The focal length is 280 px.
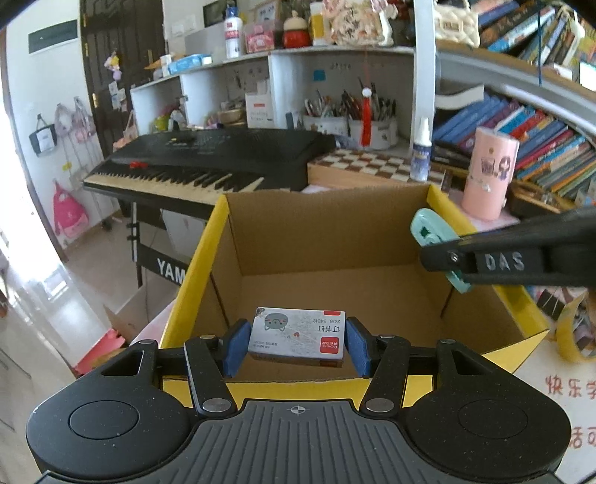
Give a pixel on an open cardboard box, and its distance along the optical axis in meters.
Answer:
[328, 238], 0.322 meters

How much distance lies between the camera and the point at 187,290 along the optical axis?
173 mm

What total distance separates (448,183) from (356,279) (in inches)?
11.48

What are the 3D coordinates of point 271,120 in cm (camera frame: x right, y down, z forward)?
(-8.5, -41.4, 77.4)

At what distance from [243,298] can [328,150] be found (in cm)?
45.5

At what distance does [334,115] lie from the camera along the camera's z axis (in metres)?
0.74

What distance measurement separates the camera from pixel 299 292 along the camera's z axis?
0.33 metres

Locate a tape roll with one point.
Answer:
(574, 331)

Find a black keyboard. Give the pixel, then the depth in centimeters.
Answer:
(208,163), 64.9 centimeters

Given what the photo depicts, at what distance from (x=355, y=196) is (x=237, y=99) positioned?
2.921 ft

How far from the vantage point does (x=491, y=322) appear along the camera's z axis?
0.18 m

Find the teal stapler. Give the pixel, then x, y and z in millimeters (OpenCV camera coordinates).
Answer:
[428, 230], at (92, -19, 184)

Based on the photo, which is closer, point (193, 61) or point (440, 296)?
point (440, 296)

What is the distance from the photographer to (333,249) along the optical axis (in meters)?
0.33

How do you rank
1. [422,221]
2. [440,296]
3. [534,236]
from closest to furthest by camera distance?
[534,236], [422,221], [440,296]

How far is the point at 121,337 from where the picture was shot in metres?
0.88

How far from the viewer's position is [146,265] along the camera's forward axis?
1.11 m

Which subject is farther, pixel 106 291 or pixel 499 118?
pixel 106 291

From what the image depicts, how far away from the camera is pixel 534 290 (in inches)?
10.89

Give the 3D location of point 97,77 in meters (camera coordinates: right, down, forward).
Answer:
(-1.527, -1.352, 1.341)

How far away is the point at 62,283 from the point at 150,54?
5.587 feet
